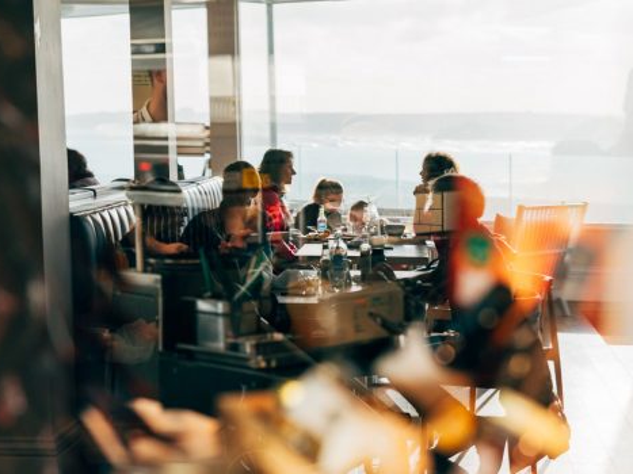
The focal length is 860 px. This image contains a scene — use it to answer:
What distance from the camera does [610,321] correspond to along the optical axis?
704 cm

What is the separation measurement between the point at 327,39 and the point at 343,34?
1.00 ft

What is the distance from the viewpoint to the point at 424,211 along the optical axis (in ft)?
14.6

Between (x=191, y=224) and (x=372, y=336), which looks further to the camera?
(x=191, y=224)

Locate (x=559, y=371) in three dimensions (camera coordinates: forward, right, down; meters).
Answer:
(4.29, 1.22, 0.68)

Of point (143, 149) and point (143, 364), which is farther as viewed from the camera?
point (143, 149)

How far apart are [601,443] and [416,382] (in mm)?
1477

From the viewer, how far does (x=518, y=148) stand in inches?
372

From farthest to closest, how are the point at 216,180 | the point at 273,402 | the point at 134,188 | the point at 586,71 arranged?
the point at 586,71 > the point at 216,180 > the point at 134,188 > the point at 273,402

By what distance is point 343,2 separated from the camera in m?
8.73

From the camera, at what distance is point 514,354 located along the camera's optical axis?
3175 mm

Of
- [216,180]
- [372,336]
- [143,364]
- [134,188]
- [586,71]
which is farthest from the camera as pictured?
[586,71]

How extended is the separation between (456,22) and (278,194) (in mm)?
4107

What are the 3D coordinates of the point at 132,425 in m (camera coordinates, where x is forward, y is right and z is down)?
(3.88, -0.83, 0.85)

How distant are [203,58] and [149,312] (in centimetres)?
497

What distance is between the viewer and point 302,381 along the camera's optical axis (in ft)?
9.58

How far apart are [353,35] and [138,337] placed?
5.90 m

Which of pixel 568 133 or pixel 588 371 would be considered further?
pixel 568 133

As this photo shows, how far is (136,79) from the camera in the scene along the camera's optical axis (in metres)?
7.69

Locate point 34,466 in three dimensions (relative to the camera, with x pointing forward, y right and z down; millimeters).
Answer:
(3402, -1114, 908)

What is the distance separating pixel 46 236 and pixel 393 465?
1610 mm

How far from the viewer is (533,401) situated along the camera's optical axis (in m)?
3.23

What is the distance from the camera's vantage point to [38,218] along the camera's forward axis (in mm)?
3363
